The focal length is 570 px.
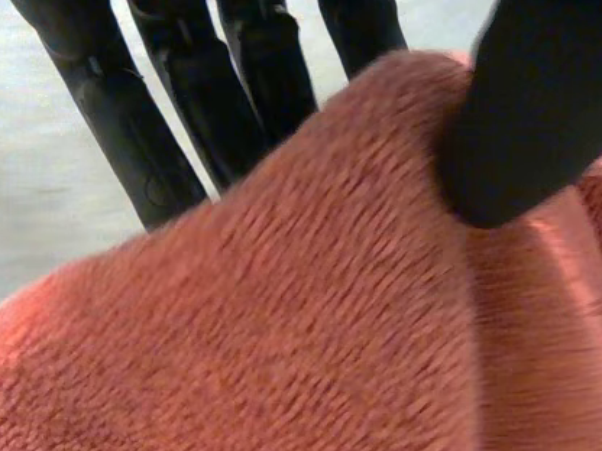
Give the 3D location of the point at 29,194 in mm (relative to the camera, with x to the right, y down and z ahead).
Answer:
(-283, -32, 605)

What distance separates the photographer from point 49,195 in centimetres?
61.4

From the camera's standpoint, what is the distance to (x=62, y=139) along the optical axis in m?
0.639

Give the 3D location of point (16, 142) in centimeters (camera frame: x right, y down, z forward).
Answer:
(-30.1, -8.8, 61.5)

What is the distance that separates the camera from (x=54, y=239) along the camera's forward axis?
1.977ft

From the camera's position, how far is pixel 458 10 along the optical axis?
39.86 inches

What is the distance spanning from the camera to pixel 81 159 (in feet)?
2.102

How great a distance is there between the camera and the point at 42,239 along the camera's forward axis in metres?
0.597

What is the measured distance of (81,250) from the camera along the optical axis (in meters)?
0.611

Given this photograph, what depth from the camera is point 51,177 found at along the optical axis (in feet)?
2.035

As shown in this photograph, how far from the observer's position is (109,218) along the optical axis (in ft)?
2.081
